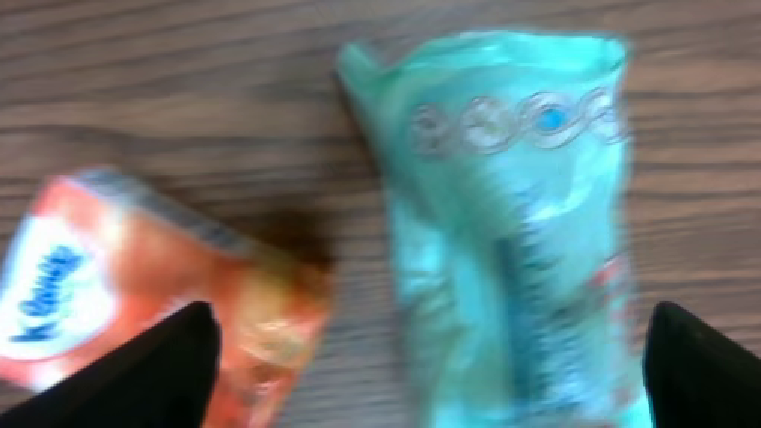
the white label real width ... 0.027 metres
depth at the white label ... 0.116 metres
